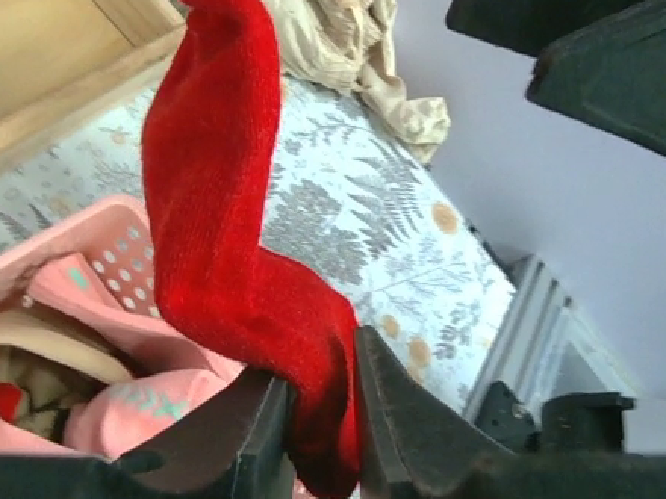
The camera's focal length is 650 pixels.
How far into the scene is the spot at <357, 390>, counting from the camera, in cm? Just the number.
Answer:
10.9
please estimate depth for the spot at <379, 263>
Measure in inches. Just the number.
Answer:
24.3
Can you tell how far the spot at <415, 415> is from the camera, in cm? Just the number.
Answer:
9.0
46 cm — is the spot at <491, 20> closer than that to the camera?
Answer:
yes
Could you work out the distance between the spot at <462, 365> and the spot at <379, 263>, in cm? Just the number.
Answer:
13.1
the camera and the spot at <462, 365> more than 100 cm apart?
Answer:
no
